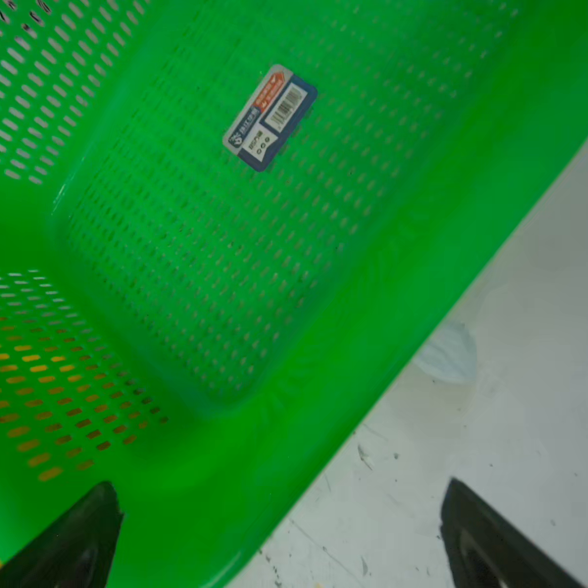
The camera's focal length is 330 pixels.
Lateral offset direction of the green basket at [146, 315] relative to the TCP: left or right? left
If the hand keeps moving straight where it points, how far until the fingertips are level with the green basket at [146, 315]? approximately 5 inches
